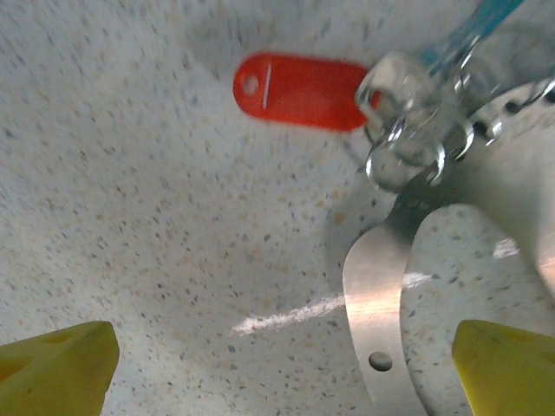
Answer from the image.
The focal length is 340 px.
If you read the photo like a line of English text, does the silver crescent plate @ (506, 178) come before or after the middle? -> after
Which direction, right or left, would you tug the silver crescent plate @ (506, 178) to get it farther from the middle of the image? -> right
